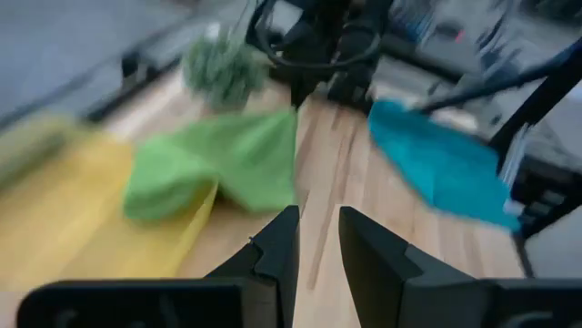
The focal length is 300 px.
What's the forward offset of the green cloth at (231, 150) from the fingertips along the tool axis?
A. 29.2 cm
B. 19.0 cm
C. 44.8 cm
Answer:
A
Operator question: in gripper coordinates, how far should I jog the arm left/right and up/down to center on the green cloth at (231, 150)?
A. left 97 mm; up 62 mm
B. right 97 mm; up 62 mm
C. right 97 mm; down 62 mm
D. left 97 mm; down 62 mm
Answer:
D
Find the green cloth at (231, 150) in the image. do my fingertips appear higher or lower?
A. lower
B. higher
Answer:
A
